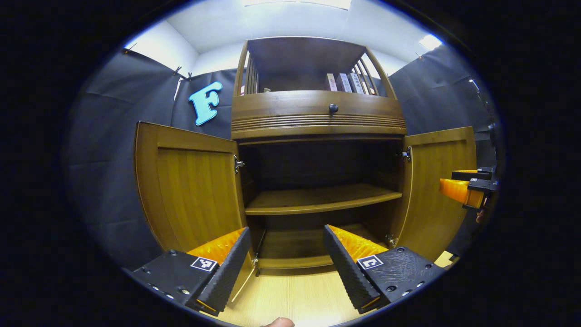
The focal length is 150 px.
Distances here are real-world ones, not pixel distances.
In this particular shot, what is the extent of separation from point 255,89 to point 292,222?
80.0cm

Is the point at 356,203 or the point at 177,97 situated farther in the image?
the point at 177,97

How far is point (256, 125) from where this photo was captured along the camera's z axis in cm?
33.7

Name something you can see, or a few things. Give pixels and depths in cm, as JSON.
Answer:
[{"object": "wooden shoe cabinet", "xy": [317, 120], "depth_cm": 34.3}, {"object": "dark knob", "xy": [333, 108], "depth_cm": 33.4}]

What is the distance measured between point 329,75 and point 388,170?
1.984 feet

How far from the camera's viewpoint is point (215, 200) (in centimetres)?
25.0

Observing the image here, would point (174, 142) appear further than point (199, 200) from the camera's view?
No

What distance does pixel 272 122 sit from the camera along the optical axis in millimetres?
338

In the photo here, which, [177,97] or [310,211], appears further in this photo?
[177,97]

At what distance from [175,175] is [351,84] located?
816 millimetres

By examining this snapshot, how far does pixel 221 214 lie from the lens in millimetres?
264

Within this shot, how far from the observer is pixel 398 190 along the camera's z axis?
37.4 cm

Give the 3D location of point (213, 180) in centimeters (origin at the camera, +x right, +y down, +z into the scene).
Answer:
(-14.8, 3.6, 25.1)

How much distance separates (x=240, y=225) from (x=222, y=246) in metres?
0.281

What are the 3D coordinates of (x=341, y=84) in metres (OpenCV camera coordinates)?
(0.265, -0.463, 0.606)

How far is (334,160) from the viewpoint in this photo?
2.234ft

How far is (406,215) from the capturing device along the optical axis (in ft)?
1.034

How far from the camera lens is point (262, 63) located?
583 millimetres
